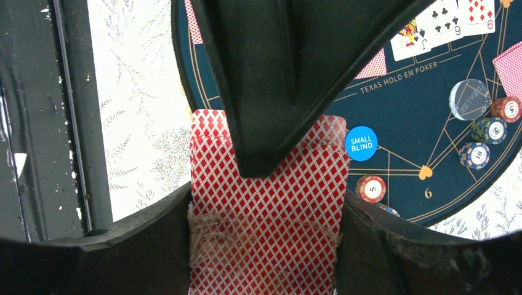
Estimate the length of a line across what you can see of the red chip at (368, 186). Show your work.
Real span ≈ 4.4 cm
Edges: (358, 181), (384, 195)
Span in pixels = √((384 − 358)² + (195 − 181)²) = 30 px
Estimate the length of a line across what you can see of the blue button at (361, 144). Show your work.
Real span ≈ 5.0 cm
Edges: (361, 126), (361, 161)
Span in pixels = 161 − 126 = 35 px
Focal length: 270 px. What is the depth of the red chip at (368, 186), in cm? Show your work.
Distance from the camera = focal length × real span / span in pixels = 270 × 4.4 / 30 = 39.6 cm
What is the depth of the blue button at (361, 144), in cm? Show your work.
Distance from the camera = focal length × real span / span in pixels = 270 × 5.0 / 35 = 38.6 cm
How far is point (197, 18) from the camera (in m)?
0.074
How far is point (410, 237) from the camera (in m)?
0.033
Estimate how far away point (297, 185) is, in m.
0.112
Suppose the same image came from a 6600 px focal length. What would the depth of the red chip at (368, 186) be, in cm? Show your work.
Distance from the camera = focal length × real span / span in pixels = 6600 × 4.4 / 30 = 968.0 cm
